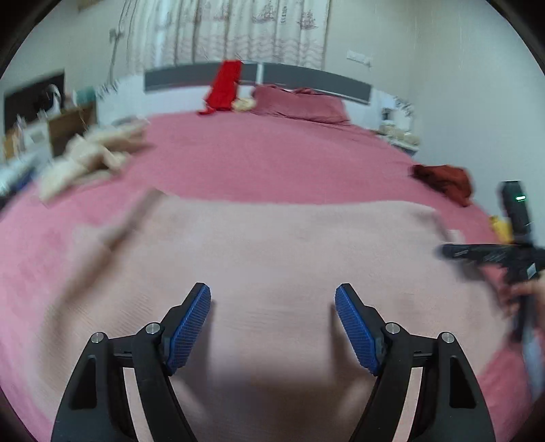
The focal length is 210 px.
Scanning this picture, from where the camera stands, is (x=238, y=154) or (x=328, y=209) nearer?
(x=328, y=209)

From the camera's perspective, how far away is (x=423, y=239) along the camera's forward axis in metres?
0.216

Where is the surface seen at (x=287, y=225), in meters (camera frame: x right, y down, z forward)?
(0.015, -0.004, 0.218)

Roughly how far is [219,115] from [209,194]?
994 millimetres

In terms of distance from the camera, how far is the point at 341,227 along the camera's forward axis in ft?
0.731

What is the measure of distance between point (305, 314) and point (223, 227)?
0.116 metres

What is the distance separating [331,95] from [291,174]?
4.781 ft

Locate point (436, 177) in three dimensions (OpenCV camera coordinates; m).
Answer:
(0.472, -0.150, 0.456)

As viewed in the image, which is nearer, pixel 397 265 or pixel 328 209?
pixel 397 265

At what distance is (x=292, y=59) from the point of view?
1222mm

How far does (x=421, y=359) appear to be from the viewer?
54 mm

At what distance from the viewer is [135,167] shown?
14.98 inches

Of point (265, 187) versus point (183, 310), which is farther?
point (265, 187)

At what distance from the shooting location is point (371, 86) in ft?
4.478

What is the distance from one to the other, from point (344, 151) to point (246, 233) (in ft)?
1.823

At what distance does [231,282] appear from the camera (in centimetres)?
15.5

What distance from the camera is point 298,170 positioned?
0.423 meters

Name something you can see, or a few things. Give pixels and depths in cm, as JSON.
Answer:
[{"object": "pink bedspread", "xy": [255, 159], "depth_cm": 45.1}, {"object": "dark red garment", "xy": [446, 180], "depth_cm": 44.3}, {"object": "pale pink garment", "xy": [290, 245], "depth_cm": 19.6}, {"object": "red cloth", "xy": [224, 86], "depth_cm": 122.1}]
